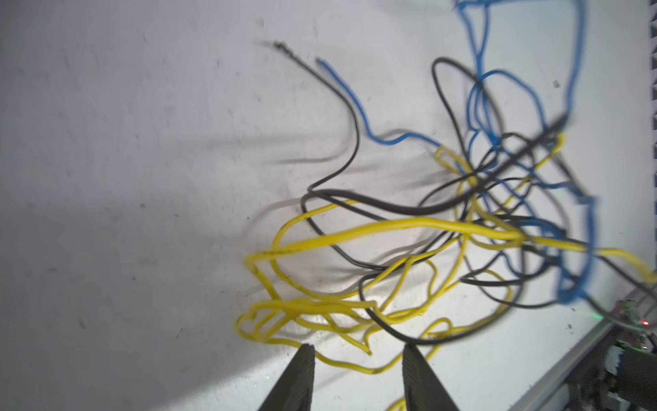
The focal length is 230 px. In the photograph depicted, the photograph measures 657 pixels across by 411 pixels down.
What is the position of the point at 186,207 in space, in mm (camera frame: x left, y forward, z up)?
(75, 103, 6)

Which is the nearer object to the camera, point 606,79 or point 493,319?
point 493,319

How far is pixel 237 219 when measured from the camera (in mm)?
112

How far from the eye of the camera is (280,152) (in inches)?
4.78

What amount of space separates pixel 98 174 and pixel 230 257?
56 millimetres

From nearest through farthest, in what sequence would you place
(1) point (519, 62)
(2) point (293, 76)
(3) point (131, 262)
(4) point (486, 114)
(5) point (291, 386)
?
(5) point (291, 386)
(3) point (131, 262)
(2) point (293, 76)
(4) point (486, 114)
(1) point (519, 62)

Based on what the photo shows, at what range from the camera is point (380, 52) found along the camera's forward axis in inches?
5.83

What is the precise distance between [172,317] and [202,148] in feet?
0.236

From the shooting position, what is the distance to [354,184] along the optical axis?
0.461 ft

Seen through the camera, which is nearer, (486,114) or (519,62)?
(486,114)

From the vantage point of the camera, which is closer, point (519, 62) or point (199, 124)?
point (199, 124)

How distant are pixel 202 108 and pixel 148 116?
20mm

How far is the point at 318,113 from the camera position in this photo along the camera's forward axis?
13.0 cm

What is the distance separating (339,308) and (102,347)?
0.336 feet

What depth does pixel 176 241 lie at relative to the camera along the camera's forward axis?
0.332 feet

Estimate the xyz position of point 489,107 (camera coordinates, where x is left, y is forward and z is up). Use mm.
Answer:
(-116, 196, 94)

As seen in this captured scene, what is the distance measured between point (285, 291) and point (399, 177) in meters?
0.098

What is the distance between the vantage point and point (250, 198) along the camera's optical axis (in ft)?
0.377

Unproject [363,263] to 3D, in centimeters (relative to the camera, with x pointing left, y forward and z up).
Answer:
(-0.7, 14.6, -2.4)

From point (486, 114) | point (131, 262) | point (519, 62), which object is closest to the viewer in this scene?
point (131, 262)

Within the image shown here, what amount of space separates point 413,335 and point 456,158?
0.128 m

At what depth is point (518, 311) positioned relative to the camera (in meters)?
0.222

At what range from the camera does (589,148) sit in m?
0.289
